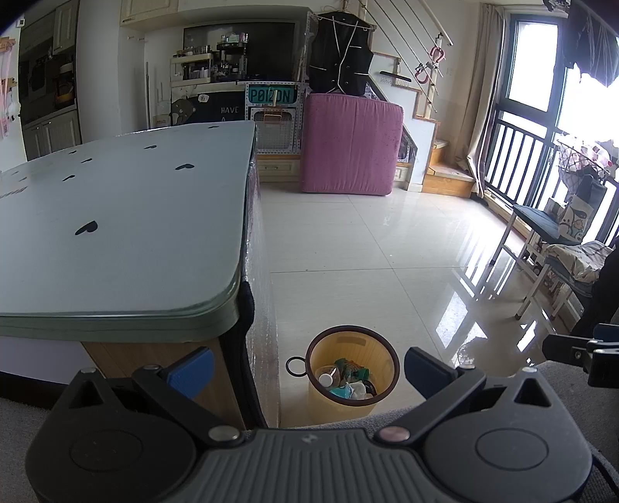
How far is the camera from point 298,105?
6.169ft

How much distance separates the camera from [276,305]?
124.3 centimetres

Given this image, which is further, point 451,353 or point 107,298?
point 451,353

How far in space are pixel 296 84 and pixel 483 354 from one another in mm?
2101

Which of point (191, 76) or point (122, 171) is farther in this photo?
point (191, 76)

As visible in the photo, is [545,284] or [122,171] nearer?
[122,171]

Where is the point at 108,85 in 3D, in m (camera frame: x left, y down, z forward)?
(1.553, -1.521, 1.430)

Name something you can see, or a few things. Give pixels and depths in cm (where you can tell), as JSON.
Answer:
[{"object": "dark ring", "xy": [295, 366]}, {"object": "grey-green tabletop", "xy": [127, 221], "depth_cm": 23.1}, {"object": "yellow wastebasket", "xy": [352, 373], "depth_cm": 81.6}]

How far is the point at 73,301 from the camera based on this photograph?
0.487 ft

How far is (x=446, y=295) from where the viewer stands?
1.378 m

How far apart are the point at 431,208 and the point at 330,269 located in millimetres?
1318

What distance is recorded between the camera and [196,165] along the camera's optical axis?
359mm

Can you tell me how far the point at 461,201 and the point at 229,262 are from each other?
2.864m

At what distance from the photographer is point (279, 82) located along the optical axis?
1.748 m

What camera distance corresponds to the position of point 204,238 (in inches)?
8.35

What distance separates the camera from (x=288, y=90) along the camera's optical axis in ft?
5.888

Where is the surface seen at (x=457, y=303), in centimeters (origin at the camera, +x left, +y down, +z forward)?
(-75.6, 11.7, 133.2)

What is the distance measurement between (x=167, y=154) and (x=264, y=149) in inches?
73.70
